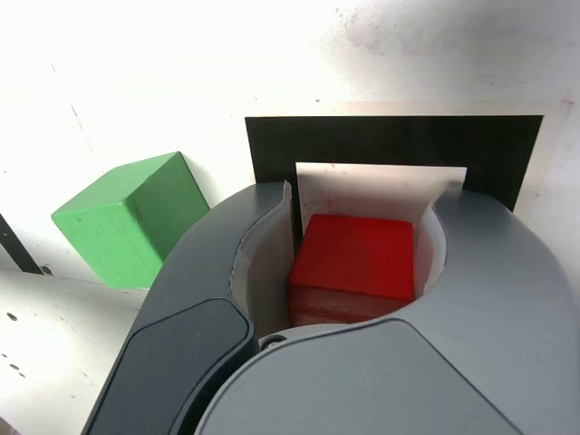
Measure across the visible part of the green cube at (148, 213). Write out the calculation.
Physical span ≈ 5.6 cm
Edge pixels: (86, 262), (193, 178)
Apparent span = √((193 - 86)² + (262 - 178)²) = 136 px
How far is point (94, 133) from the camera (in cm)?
15.7
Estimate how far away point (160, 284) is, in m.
0.082
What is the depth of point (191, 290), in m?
0.079
